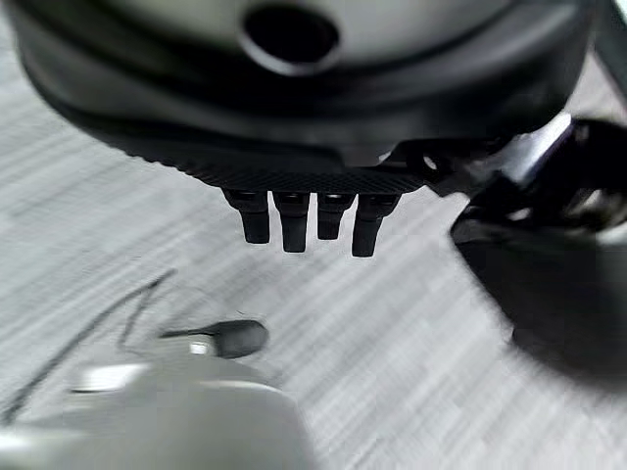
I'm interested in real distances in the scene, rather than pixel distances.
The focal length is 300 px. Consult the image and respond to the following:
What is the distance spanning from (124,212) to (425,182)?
622mm

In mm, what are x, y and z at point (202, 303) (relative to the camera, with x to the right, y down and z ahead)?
(-237, 108, 561)

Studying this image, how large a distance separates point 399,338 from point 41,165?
0.766m

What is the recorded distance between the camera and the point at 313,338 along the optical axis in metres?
0.608

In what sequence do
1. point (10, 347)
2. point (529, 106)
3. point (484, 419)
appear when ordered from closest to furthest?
point (529, 106), point (10, 347), point (484, 419)

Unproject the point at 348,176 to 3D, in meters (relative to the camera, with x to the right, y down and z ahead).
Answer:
(0.005, -0.018, 0.077)

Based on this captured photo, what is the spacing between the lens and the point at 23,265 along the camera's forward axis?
0.498 m

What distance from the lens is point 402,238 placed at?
27.56 inches

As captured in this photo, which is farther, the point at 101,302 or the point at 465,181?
the point at 101,302

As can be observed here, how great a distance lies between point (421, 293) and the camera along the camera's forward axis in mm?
700

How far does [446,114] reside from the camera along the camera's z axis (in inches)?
2.09

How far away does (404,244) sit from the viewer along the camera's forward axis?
0.700 m

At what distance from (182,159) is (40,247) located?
2.097 ft

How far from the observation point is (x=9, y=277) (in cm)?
48.7

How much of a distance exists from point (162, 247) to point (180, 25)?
58.9cm

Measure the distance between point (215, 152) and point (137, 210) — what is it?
1.939 feet

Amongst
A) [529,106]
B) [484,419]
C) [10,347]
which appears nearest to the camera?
[529,106]

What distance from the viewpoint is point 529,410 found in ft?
2.526

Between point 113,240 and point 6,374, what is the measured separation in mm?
262

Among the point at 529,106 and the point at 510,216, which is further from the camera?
the point at 510,216

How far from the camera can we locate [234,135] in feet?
0.203

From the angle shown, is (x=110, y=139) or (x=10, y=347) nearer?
(x=110, y=139)

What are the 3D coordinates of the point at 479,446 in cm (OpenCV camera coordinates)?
(35.9, 47.3, 69.9)
